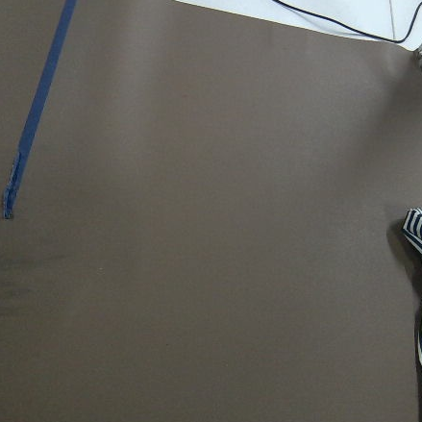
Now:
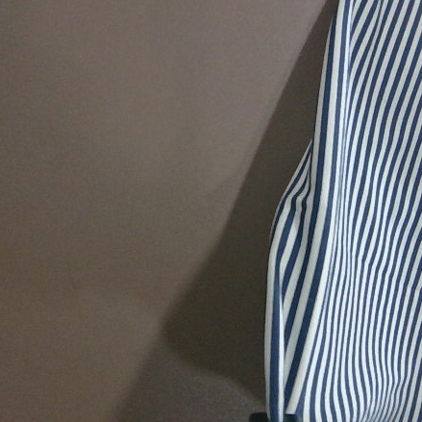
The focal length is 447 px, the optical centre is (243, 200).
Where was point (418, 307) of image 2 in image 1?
out of view
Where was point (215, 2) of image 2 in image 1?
out of view
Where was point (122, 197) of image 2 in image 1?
out of view
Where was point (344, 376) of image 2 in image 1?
out of view
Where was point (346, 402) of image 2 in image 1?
out of view
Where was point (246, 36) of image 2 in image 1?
out of view
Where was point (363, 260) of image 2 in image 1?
out of view
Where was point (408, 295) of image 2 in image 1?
out of view
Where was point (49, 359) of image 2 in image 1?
out of view
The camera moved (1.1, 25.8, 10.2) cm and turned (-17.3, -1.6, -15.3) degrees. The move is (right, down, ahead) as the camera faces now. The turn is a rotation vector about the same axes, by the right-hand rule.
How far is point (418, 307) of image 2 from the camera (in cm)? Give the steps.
In image 1: out of view, so can't triangulate
Estimated depth ≈ 25.1 cm
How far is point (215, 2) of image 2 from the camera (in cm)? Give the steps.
In image 1: out of view, so can't triangulate
Estimated depth ≈ 24.1 cm
